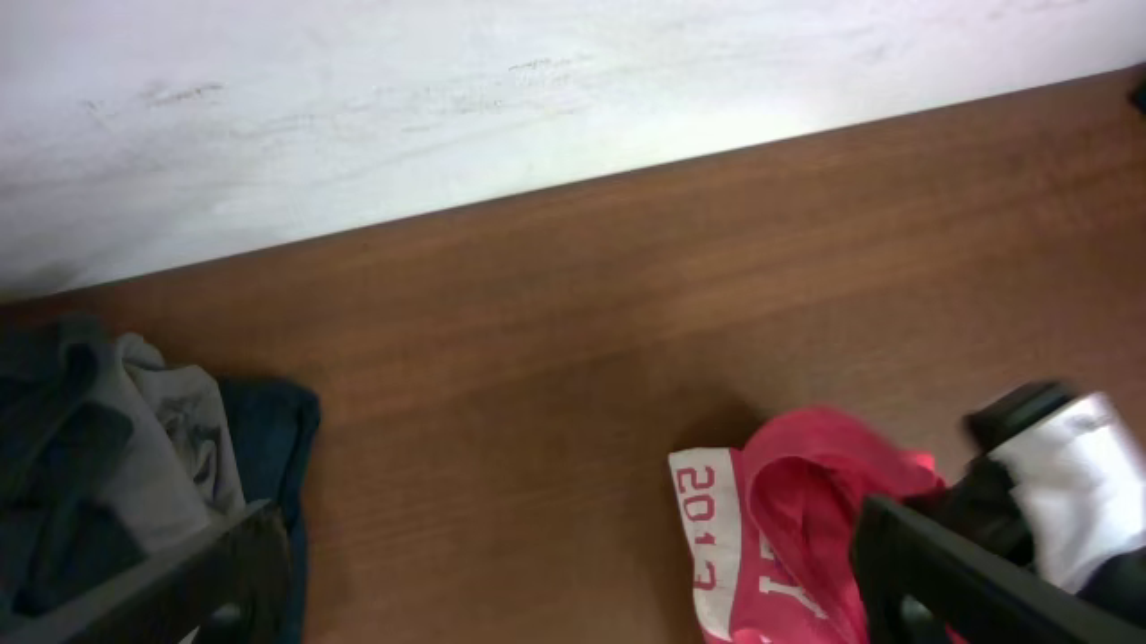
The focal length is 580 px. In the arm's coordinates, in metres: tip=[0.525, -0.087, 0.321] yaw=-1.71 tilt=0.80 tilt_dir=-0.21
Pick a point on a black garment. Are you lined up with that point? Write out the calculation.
Black garment: pixel (273, 408)
Going straight down, the gripper lands at: (538, 527)
Error right in the image ≈ -0.176 m
Error up in the image ≈ 0.071 m
Image right, in the arm's axes = (cos(yaw), sin(yaw)) = (cos(-1.71), sin(-1.71)) = (-0.139, -0.990)
Image up, in the arm's axes = (-sin(yaw), cos(yaw)) = (0.990, -0.139)
Move = error right · image right + error up · image up = -0.176 · (-0.139, -0.990) + 0.071 · (0.990, -0.139) = (0.095, 0.164) m
New position = tip + move = (0.525, -0.087) + (0.095, 0.164) = (0.620, 0.077) m
Length of the move = √(0.095² + 0.164²) = 0.190 m
Lined up (within 0.02 m)? 0.190 ≥ 0.02, so no
